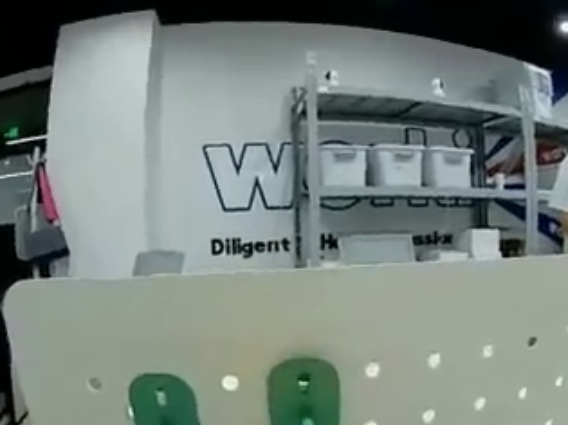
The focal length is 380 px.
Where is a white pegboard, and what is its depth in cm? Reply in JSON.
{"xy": [531, 375], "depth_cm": 14.9}
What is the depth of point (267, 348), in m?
0.127
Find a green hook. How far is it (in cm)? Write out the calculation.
Location: (303, 402)
Edges: (267, 402), (339, 402)
Apparent size = 339 − 267 = 72 px
Real size ≈ 2.5 cm
Depth = focal length × real size / apparent size = 380 × 2.5 / 72 = 13.2 cm
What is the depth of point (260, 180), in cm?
249.7
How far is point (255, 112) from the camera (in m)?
2.437
